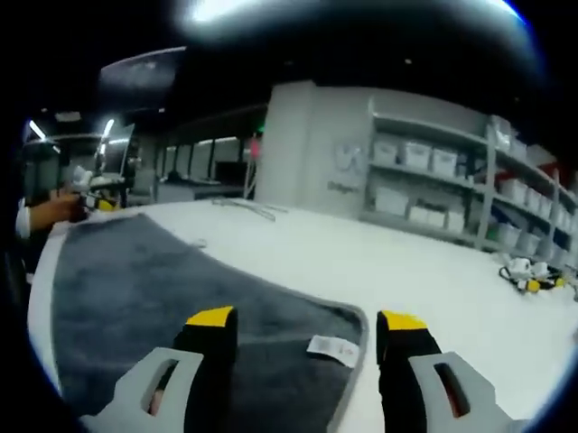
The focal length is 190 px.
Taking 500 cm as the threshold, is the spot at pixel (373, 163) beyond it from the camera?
no
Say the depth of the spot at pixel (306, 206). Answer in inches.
Depth: 113.4 in.
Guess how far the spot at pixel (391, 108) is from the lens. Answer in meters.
2.162 m, roughly.
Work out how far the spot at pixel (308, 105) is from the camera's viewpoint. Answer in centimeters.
The camera is 246.3 cm from the spot at pixel (308, 105).
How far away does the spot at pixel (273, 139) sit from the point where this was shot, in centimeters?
Looks like 274.0 cm.
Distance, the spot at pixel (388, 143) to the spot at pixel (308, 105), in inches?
They're about 50.7 in apart.
